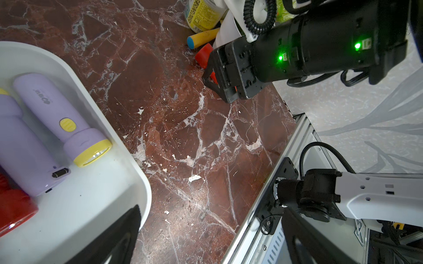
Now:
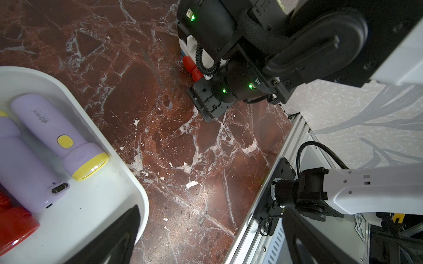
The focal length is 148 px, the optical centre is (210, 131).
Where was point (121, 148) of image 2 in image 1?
[125, 137]
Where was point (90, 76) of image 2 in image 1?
[95, 61]
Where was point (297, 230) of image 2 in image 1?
on the gripper
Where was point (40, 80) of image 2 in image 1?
[44, 59]
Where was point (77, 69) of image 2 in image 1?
[82, 53]
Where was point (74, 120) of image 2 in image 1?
[77, 104]
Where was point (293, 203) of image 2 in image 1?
[296, 203]
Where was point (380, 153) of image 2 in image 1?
[385, 158]
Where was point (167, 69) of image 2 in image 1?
[174, 59]
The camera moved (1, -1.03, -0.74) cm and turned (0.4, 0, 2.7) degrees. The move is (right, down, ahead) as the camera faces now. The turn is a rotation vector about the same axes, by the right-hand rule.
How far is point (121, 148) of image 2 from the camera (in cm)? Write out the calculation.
Match in image 1: (125, 137)
Lens distortion: small
With the camera's turn undone = (125, 137) rotated by (-0.4, 0, -2.7) degrees = (125, 142)
Shift in y = 142 − 148 = -6 px, too small to triangulate
Depth by eye ≈ 25.9 cm
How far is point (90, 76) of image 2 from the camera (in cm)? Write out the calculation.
Match in image 1: (95, 61)
Lens distortion: small, but non-square pixels can throw off triangulation
Depth by eye ≈ 26.0 cm
